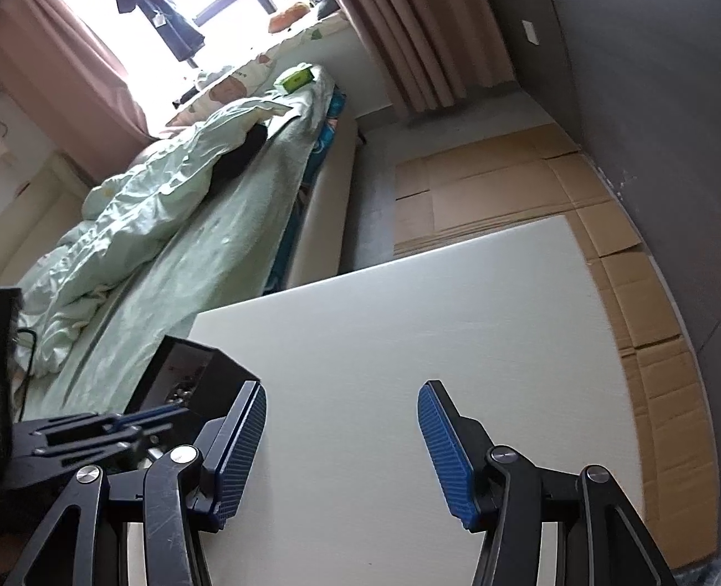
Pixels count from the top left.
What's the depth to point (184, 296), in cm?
Approximately 48.5 centimeters.
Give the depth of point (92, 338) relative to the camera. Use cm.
Approximately 59.2 centimeters.
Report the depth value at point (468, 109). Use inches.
Approximately 53.9 inches.
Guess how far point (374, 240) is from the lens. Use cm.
Approximately 108.5 centimeters.
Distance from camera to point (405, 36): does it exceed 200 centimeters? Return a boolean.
False
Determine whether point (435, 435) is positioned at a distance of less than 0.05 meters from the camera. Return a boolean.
False
